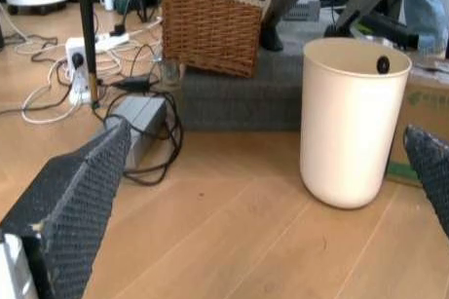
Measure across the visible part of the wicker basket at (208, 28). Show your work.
Real size ≈ 29.2 cm
Edge pixels: (163, 20), (258, 38)
Apparent size = √((258 − 163)² + (38 − 20)²) = 97 px
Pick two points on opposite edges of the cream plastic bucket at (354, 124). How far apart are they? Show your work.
Real size ≈ 19.1 cm
Edge pixels: (302, 111), (392, 134)
Apparent size = √((392 − 302)² + (134 − 111)²) = 93 px
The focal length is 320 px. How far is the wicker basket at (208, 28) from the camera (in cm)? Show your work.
Distance = focal length × real size ÷ apparent size = 320 × 29.2 ÷ 97 = 96.3 cm
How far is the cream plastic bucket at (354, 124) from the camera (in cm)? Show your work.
Distance = focal length × real size ÷ apparent size = 320 × 19.1 ÷ 93 = 65.7 cm
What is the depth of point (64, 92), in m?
1.211
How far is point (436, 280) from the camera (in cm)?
58.8
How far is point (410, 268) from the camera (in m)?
0.607
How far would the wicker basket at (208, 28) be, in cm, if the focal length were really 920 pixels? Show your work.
Distance = focal length × real size ÷ apparent size = 920 × 29.2 ÷ 97 = 276.9 cm
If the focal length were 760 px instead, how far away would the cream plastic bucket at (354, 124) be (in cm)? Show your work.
Distance = focal length × real size ÷ apparent size = 760 × 19.1 ÷ 93 = 156.1 cm
